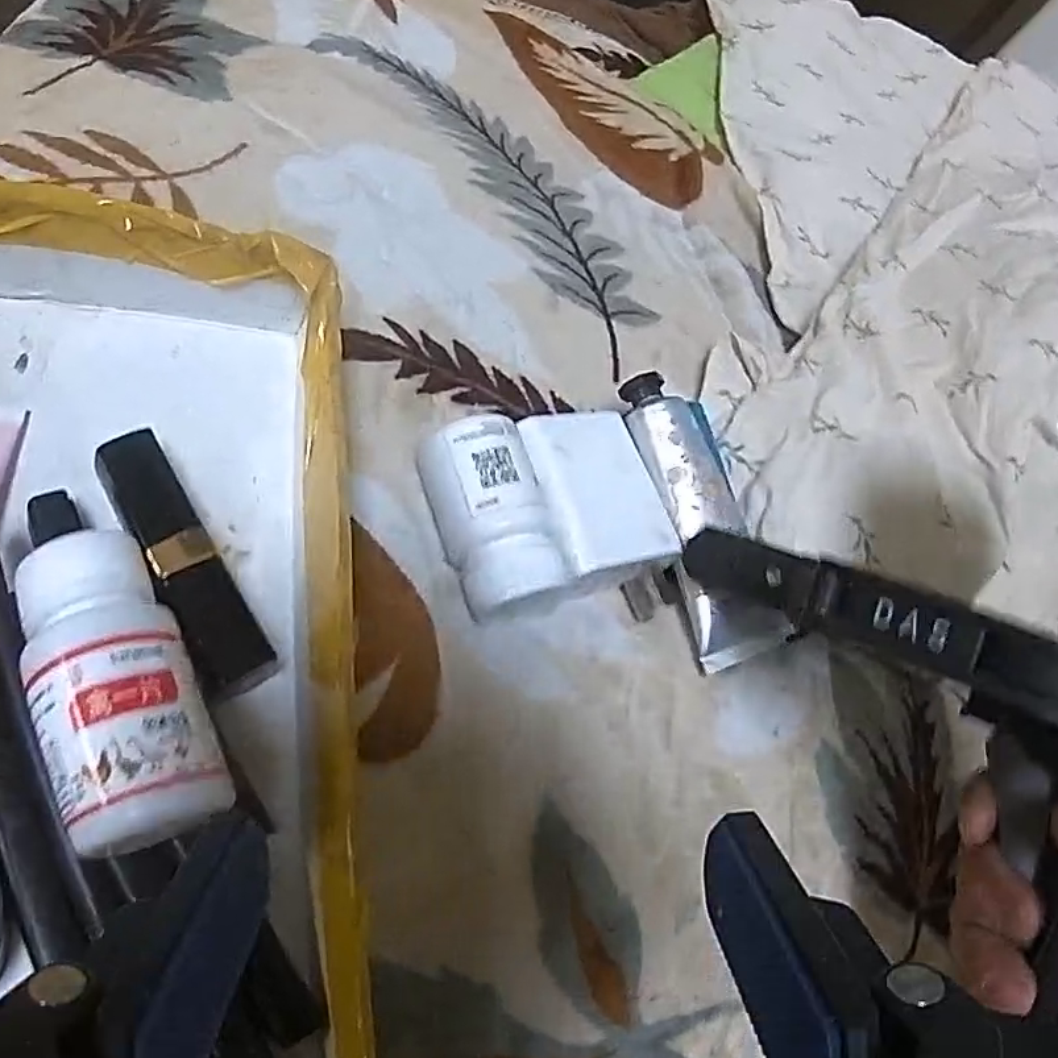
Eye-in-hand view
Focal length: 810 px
To set a block down between the pill bottle @ (x=490, y=510) and the small white bottle @ (x=124, y=730) in the image, which side of the small white bottle @ (x=124, y=730) should it go on, right or left? Answer: Right.
Turning the photo upside down by spinning it 180 degrees, on which side would the small white bottle @ (x=124, y=730) appear, right or left? Answer: Right.
At a constant speed, which of the small white bottle @ (x=124, y=730) or the pill bottle @ (x=490, y=510) would the camera reach later if heading straight for it? Answer: The pill bottle.
